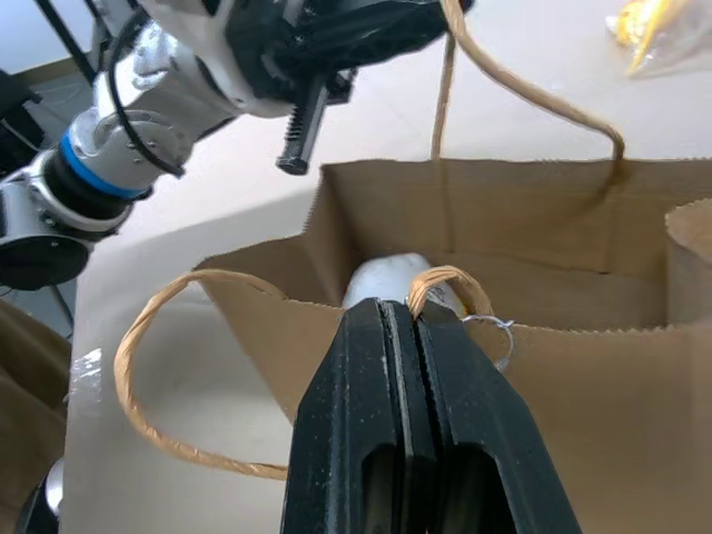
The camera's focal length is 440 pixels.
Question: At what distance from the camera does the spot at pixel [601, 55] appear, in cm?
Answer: That's 44.8 cm.

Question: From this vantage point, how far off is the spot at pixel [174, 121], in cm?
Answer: 25.2 cm or so.

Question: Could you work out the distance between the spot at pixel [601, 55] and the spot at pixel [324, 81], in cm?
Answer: I'd say 39.5 cm.

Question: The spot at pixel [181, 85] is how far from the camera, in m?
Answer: 0.231 m from the camera.

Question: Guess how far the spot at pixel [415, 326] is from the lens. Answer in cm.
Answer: Around 7.9 cm.

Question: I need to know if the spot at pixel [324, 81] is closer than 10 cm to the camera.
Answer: No

